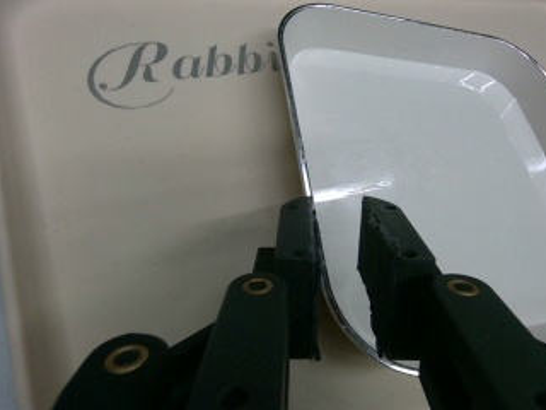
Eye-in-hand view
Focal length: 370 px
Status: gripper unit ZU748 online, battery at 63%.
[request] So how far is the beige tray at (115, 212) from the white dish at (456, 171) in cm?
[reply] 14.5 cm
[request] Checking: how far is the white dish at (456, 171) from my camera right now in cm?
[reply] 16.7 cm
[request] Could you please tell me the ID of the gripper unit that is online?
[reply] ZU748
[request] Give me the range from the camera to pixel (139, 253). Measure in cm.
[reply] 12.0 cm
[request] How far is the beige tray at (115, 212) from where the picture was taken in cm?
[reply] 12.4 cm
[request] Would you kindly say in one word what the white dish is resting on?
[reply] Tray
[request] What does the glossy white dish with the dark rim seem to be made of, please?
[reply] Probably enamel-coated metal.
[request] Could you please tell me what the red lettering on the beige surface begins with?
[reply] The lettering is grey; it begins with R.
